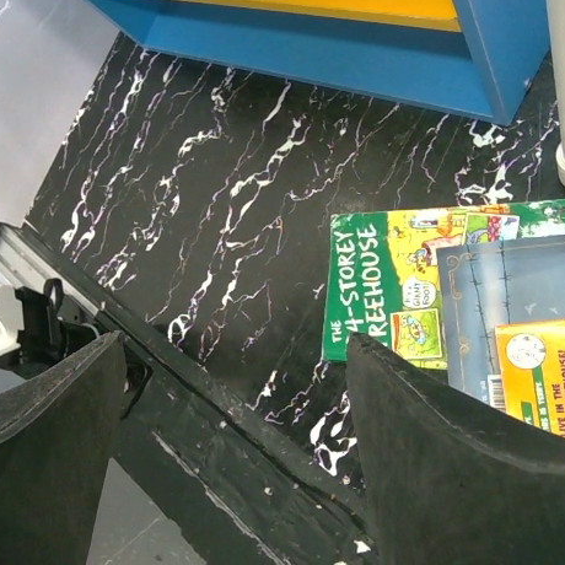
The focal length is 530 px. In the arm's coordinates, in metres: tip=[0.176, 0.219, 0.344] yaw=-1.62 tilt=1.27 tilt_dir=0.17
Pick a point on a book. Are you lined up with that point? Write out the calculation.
Book: pixel (386, 245)
Spot straight below the gripper: (469, 410)
Error right in the image ≈ -0.042 m
Error up in the image ≈ 0.138 m
Image right, in the arm's axes = (cos(yaw), sin(yaw)) = (cos(-1.62), sin(-1.62)) = (-0.049, -0.999)
Image up, in the arm's axes = (-sin(yaw), cos(yaw)) = (0.999, -0.049)
Move = error right × image right + error up × image up = -0.042 × (-0.049, -0.999) + 0.138 × (0.999, -0.049) = (0.140, 0.035) m
Goal = tip + move = (0.176, 0.219) + (0.140, 0.035) = (0.316, 0.254) m
Distance to move = √(0.140² + 0.035²) = 0.144 m
Lined up (within 0.02 m)? 0.144 ≥ 0.02, so no
